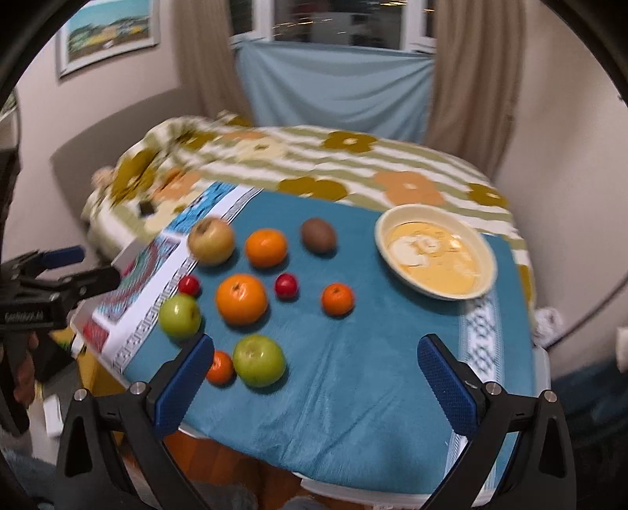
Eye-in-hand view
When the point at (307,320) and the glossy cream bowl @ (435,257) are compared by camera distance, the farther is the glossy cream bowl @ (435,257).
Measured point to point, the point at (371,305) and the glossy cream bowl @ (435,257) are 141 millimeters apart.
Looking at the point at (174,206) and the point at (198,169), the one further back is the point at (198,169).
